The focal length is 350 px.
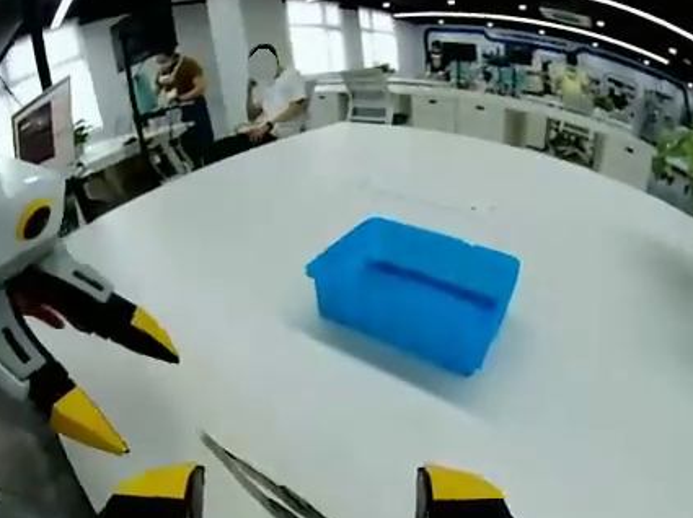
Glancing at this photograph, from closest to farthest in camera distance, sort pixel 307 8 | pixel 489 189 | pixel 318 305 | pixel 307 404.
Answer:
pixel 307 404
pixel 318 305
pixel 489 189
pixel 307 8

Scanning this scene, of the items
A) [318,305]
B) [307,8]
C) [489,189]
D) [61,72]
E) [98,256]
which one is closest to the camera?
[318,305]

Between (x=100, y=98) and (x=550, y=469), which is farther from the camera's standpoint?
(x=100, y=98)

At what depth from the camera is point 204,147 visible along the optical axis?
2.277 m

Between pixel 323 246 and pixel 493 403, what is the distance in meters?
0.278

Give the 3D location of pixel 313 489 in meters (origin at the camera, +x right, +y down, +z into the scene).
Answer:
(-0.017, 0.145, 0.183)

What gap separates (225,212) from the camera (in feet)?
1.830

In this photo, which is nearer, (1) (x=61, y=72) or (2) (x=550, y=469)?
(2) (x=550, y=469)

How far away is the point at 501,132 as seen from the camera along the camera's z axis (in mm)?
2241

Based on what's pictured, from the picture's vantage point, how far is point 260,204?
573mm

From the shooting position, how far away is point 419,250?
1.186 feet

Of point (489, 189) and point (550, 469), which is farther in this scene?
point (489, 189)

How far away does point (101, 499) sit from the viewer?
15.6 cm

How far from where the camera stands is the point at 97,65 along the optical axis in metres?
2.870

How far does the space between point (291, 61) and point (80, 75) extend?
8.425 ft

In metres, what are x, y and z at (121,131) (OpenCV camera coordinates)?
(-2.585, -1.624, 3.271)

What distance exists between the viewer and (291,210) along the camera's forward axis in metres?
0.539

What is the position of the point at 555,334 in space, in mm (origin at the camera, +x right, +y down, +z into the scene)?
(208, 67, 290)

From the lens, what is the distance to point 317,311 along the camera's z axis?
0.332 m

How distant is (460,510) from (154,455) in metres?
0.230

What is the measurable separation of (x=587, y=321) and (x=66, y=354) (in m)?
0.576

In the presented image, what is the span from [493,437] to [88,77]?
4720 millimetres

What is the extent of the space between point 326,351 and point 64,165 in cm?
78.2
